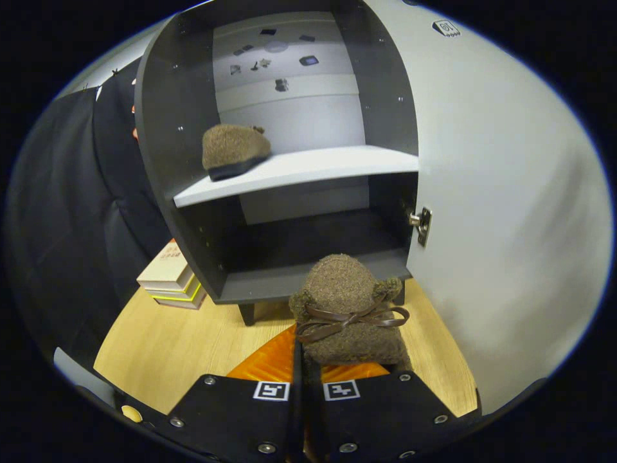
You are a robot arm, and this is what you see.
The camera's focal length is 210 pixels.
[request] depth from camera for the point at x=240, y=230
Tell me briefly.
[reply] The camera is separated from the point at x=240, y=230 by 47.2 centimetres.
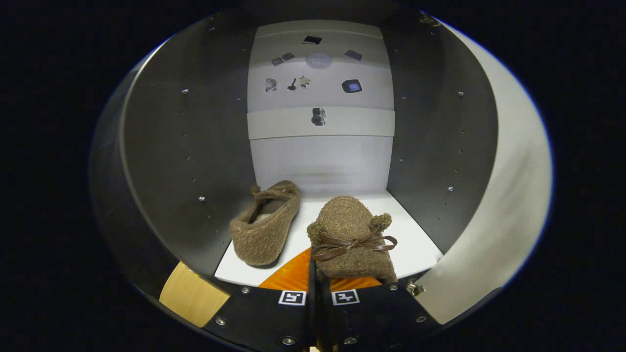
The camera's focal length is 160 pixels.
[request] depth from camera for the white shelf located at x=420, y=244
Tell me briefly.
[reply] The camera is separated from the white shelf located at x=420, y=244 by 20.0 centimetres.
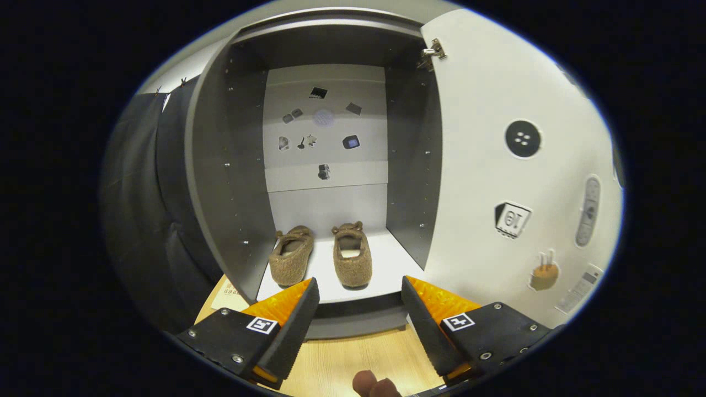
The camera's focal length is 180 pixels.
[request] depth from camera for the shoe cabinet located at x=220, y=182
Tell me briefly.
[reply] The camera is separated from the shoe cabinet located at x=220, y=182 by 21.1 centimetres.
